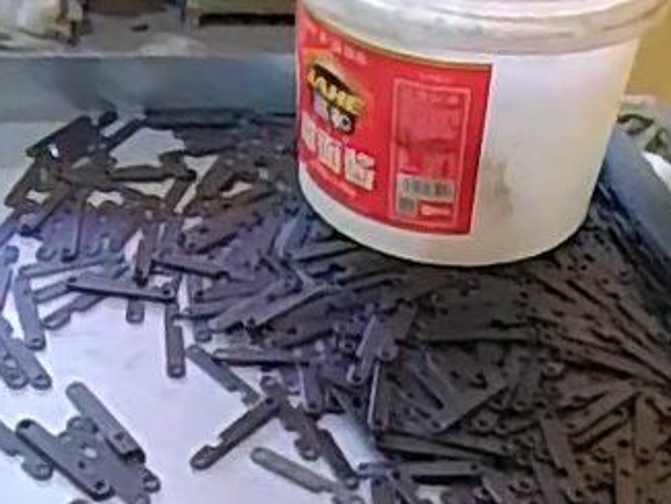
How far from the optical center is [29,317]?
53.6 centimetres

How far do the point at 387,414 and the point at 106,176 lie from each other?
0.221 meters

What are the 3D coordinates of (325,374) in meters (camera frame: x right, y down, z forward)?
(-0.005, 0.055, 0.525)

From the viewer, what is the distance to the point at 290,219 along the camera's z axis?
24.35 inches

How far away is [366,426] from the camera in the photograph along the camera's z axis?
50.3 centimetres

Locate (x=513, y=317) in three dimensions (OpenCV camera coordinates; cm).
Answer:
(8.5, 3.1, 56.5)

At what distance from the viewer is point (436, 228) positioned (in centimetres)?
58.0

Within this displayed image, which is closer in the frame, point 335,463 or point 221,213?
point 335,463

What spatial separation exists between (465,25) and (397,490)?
7.81 inches

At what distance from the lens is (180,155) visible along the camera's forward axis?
25.81 inches

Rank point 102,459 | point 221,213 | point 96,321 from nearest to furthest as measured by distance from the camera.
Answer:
point 102,459 → point 96,321 → point 221,213

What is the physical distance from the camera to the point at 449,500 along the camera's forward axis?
47.5cm

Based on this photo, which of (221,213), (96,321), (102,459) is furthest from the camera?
(221,213)

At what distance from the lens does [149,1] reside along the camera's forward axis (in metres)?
2.456

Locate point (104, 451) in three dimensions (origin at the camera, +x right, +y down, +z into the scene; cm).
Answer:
(-9.3, 8.0, 47.6)

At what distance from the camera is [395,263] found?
1.952 ft

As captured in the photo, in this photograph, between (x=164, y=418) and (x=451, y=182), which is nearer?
(x=164, y=418)

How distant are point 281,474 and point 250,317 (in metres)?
0.092

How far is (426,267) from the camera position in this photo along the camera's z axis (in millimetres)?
594

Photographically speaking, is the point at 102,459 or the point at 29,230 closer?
the point at 102,459

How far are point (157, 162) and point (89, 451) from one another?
0.217 meters

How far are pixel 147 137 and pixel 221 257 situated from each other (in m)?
0.113

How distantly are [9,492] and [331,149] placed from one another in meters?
0.232
